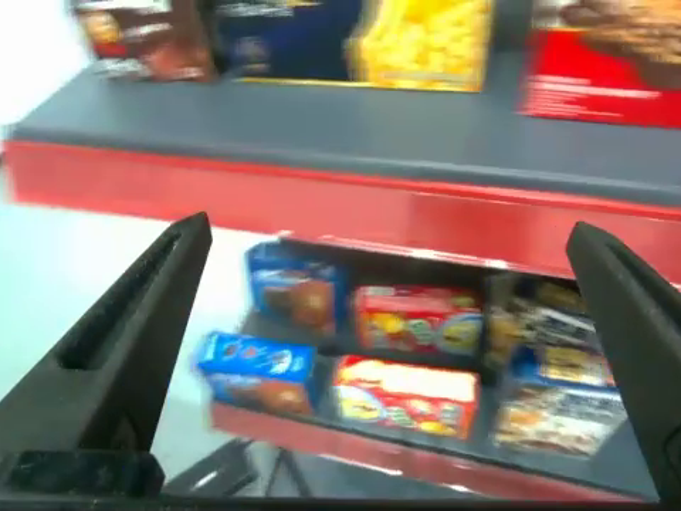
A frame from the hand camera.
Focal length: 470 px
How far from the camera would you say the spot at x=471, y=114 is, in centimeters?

27.3 centimeters

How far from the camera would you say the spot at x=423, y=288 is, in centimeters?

60.5 centimeters

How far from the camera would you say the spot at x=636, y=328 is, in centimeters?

9.3 centimeters

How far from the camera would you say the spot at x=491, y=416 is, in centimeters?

55.9 centimeters

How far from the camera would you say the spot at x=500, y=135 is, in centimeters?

25.6 centimeters

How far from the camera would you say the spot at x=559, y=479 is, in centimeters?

51.7 centimeters

